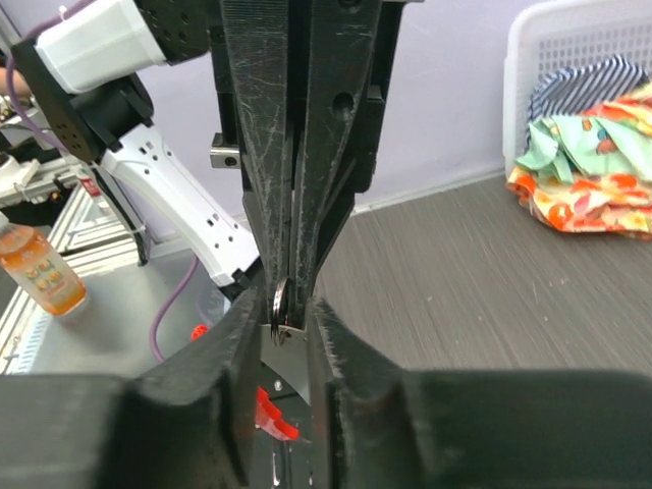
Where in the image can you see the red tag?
[274, 416]

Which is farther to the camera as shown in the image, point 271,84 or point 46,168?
point 46,168

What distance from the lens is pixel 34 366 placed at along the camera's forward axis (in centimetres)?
67.3

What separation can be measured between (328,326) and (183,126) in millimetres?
676

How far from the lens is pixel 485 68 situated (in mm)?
726

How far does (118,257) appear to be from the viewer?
0.842 meters

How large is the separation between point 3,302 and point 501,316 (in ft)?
8.245

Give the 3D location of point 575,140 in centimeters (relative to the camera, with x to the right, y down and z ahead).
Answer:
(34.9, -14.7, 64.7)

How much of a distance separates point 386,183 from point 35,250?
2.003 ft

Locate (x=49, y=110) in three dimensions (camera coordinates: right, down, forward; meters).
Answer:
(-0.271, -0.131, 0.410)

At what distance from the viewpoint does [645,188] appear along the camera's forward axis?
620mm

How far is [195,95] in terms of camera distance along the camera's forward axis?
679 mm

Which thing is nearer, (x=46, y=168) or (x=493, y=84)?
(x=493, y=84)

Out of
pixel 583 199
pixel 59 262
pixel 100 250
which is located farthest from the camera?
pixel 100 250

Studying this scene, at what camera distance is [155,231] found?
0.829m

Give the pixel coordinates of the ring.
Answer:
(279,304)

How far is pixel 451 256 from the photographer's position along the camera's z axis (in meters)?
0.651

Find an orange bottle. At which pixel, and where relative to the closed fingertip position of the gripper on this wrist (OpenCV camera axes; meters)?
[33, 267], offset (-0.458, 0.017, 0.524)

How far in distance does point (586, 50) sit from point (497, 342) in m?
0.445

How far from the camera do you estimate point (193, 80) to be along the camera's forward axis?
0.665m
